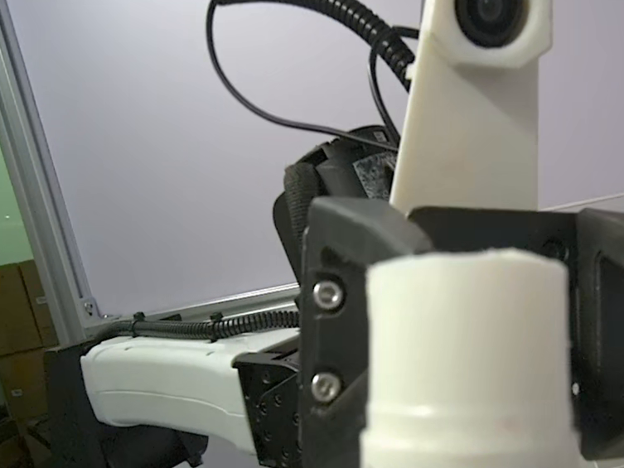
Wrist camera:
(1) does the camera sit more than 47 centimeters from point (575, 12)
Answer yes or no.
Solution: Yes.
